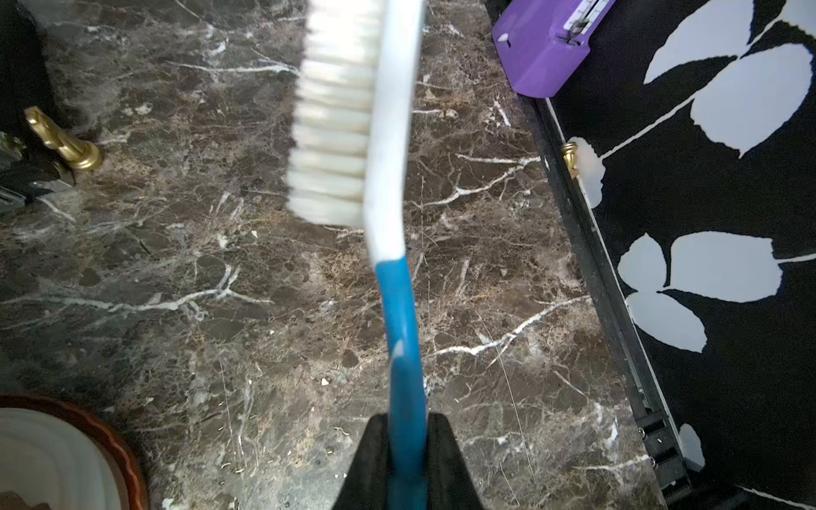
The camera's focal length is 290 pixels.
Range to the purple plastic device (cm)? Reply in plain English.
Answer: 34.9 centimeters.
